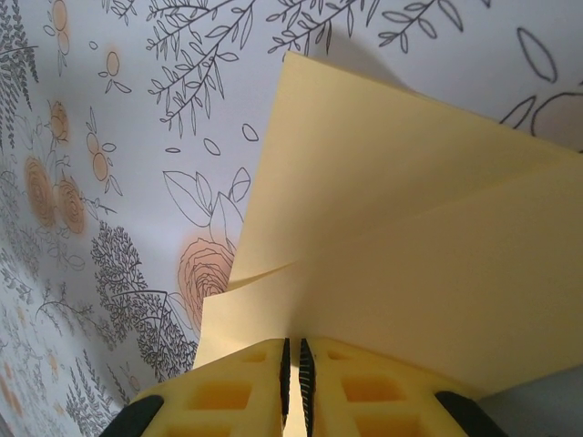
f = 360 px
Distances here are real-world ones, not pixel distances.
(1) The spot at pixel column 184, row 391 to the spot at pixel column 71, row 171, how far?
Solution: About 14.0 cm.
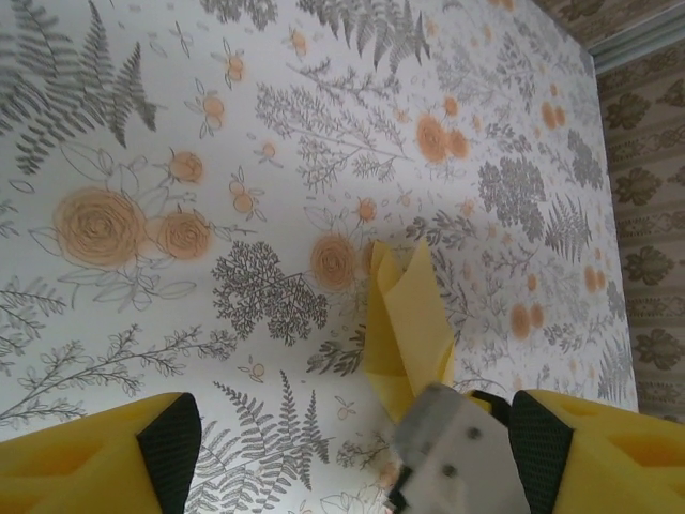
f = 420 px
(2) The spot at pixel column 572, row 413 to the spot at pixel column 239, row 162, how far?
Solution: About 23.2 cm.
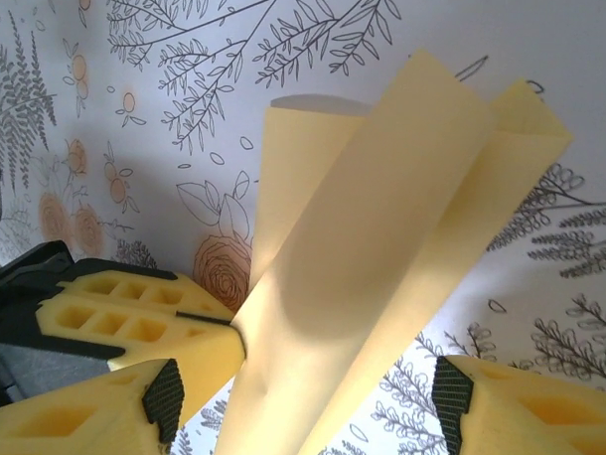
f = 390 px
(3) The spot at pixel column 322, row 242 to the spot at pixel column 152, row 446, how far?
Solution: About 5.9 cm.
